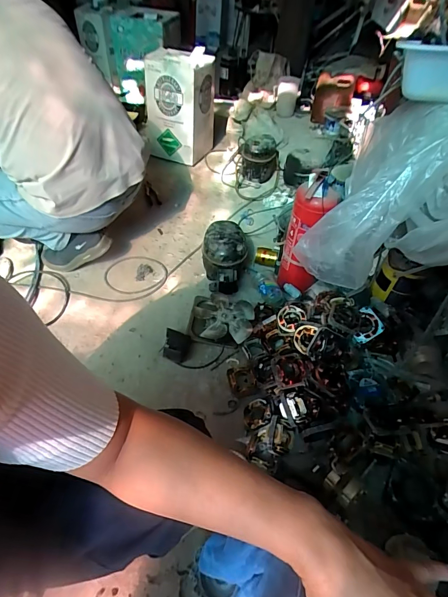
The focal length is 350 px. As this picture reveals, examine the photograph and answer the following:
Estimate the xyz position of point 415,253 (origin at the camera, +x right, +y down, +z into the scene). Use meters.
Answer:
(0.284, -0.067, 0.526)

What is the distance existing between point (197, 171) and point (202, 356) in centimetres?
107.5

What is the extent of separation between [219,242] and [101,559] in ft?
2.85

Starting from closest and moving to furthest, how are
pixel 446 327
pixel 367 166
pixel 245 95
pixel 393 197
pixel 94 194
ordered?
1. pixel 393 197
2. pixel 367 166
3. pixel 94 194
4. pixel 446 327
5. pixel 245 95

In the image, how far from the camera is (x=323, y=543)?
0.890 ft

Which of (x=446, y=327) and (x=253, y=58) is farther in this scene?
(x=253, y=58)

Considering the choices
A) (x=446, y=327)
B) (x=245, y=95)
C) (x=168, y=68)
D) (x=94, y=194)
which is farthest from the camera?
(x=245, y=95)

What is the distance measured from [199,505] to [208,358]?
2.376ft

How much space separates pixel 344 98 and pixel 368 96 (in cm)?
15.4

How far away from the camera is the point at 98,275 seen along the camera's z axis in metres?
1.19

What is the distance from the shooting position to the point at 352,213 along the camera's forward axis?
1.973 feet

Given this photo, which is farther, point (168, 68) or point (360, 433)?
point (168, 68)

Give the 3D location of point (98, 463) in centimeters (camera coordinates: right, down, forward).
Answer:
(-11.4, 15.1, 32.2)

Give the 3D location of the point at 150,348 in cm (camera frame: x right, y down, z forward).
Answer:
(-21.1, 14.5, 102.1)

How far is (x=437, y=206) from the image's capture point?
50.8cm

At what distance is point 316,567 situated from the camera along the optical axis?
0.27 meters

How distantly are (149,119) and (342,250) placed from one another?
1314 mm

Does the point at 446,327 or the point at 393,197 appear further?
the point at 446,327

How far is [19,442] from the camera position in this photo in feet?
0.80

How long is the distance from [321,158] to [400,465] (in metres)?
1.48

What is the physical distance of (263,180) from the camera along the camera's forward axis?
5.347 feet

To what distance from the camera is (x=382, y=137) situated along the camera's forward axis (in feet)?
2.21

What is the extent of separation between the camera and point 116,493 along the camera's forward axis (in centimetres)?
33.1
